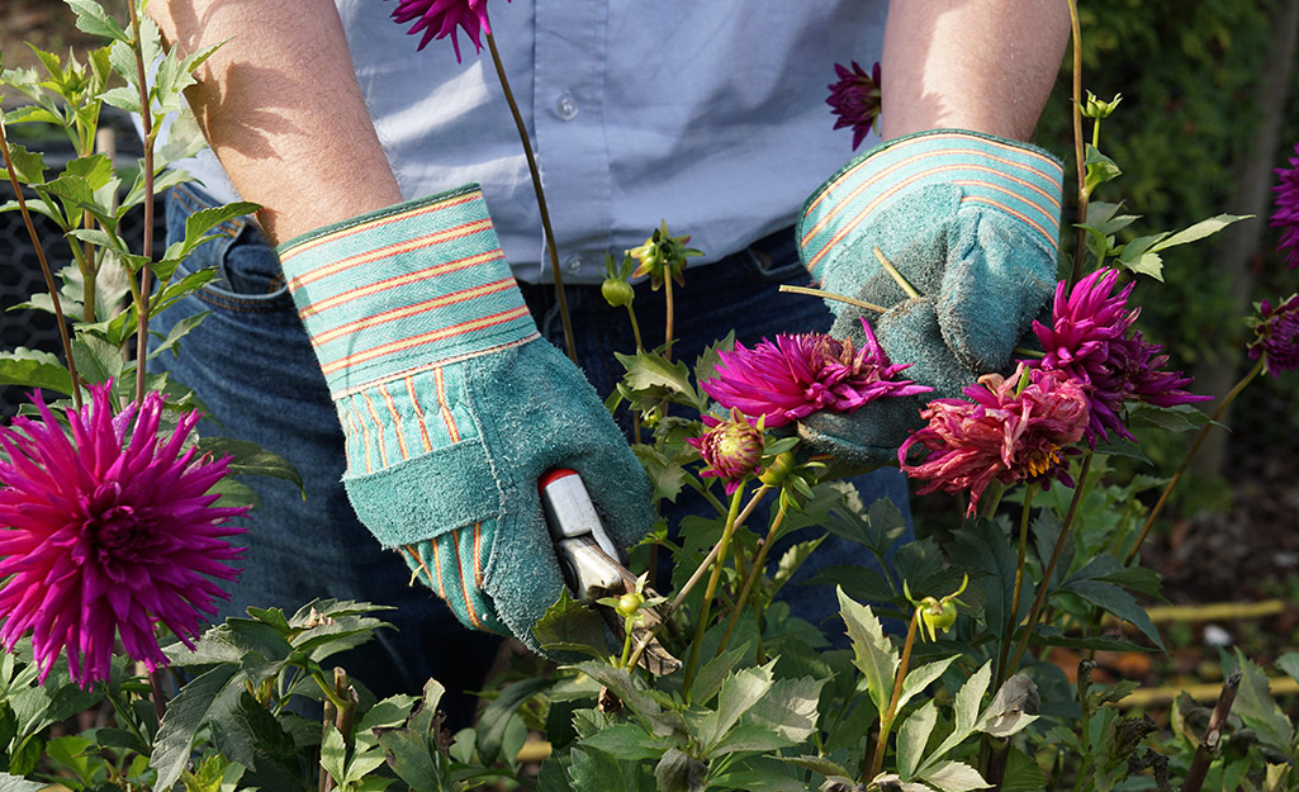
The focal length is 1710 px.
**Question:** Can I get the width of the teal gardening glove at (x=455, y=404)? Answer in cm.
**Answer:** About 10.8 cm across.

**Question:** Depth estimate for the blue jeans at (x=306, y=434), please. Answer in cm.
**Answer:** It's 105.5 cm away.

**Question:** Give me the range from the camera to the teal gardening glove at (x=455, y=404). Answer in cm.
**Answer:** About 78.5 cm.

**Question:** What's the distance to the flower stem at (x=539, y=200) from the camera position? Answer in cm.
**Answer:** That's 80.6 cm.

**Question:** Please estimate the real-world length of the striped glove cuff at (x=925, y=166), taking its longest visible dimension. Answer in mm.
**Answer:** I'd guess 127 mm.

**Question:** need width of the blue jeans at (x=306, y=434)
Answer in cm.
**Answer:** It's about 42.3 cm across.

